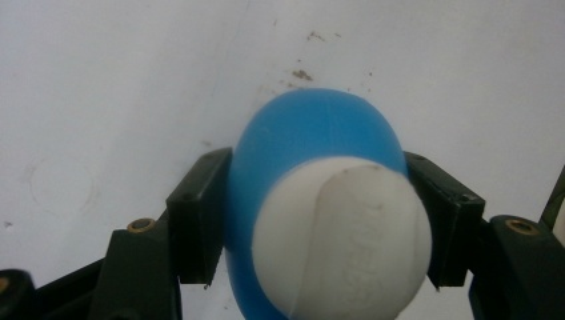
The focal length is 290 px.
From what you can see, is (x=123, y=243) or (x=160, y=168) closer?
(x=123, y=243)

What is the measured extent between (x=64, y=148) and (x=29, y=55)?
0.077 m

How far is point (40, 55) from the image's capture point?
0.225 m

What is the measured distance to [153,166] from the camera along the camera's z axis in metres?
0.232

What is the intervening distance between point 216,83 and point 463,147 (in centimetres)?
21.0

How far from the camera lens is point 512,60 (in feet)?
0.780

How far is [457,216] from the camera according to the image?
73 mm

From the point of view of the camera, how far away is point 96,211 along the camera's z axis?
0.233 m

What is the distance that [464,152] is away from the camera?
24.0 cm

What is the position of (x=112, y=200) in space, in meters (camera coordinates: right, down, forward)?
(-0.137, 0.033, 0.233)

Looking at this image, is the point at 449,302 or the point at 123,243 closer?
the point at 123,243

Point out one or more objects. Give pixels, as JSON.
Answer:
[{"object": "blue bottle", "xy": [313, 154]}]

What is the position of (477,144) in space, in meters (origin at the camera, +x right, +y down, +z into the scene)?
(0.165, -0.012, 0.240)

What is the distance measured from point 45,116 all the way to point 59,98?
0.018 meters

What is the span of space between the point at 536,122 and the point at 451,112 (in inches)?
2.94

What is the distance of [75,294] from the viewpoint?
0.064 m

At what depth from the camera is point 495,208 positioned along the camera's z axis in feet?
0.799
